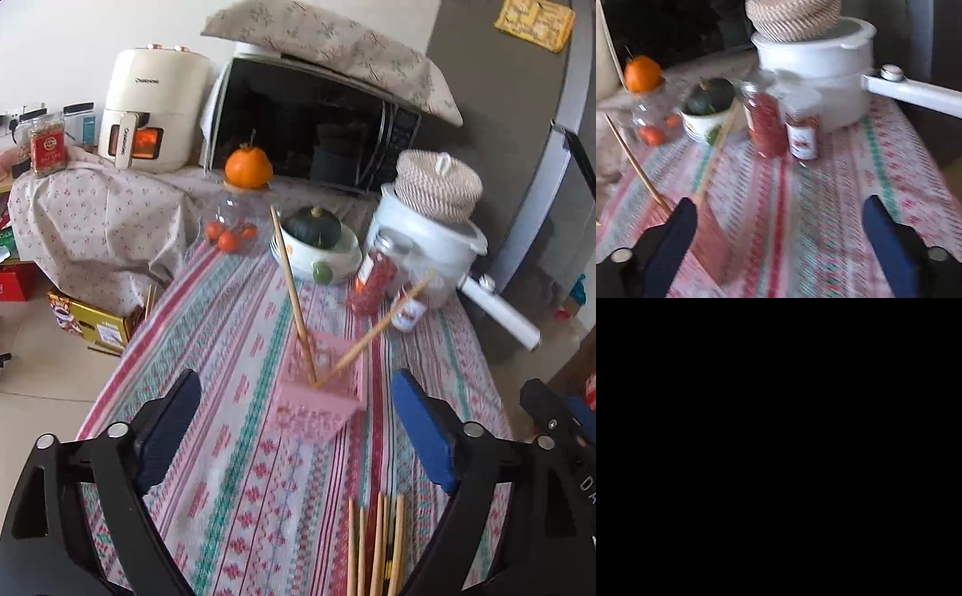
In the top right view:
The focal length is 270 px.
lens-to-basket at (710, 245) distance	28 cm
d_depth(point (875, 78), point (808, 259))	13 cm
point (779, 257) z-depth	32 cm
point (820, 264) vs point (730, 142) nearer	point (820, 264)
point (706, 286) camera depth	30 cm
